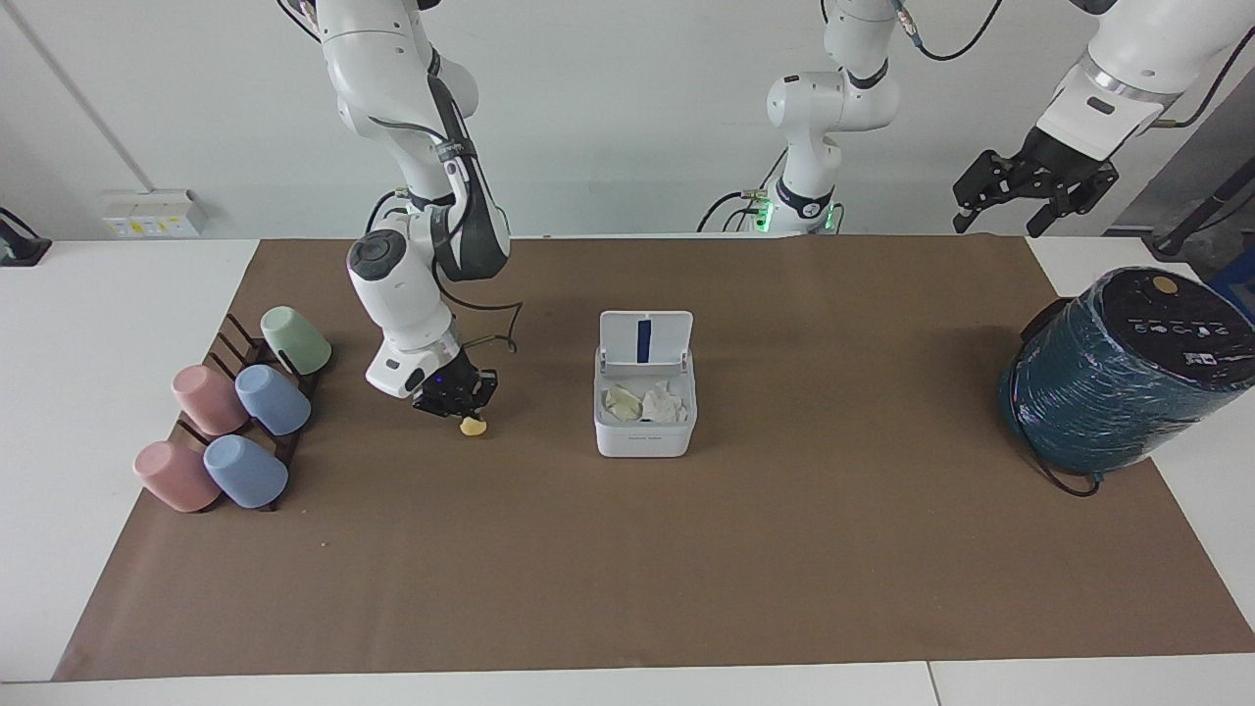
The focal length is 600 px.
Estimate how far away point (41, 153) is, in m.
1.731
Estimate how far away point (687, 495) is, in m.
0.922
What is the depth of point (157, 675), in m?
0.765
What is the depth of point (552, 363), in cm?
106.1
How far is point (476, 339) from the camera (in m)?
1.086
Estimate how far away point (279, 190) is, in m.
1.876
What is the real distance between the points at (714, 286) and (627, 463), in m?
0.414
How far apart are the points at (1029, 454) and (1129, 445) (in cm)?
13.0
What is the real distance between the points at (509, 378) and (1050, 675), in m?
0.885
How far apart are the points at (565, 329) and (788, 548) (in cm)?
53.0
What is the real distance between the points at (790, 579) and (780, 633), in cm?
7.6
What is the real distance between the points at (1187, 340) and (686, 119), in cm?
128.6
